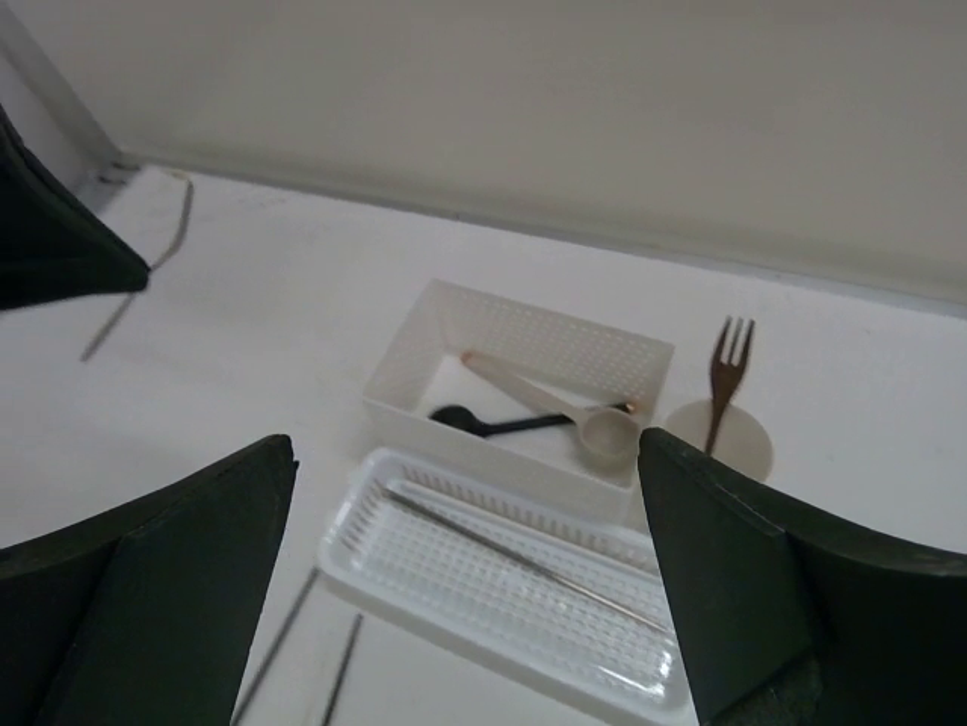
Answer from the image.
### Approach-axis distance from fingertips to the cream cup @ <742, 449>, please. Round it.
14 centimetres

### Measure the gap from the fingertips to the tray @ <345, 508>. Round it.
32 centimetres

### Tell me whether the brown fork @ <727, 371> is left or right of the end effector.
Right

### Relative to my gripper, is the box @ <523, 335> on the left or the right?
Right

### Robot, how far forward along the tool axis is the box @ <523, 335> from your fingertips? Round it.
25 centimetres

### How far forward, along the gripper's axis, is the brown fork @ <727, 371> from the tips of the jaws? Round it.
17 centimetres

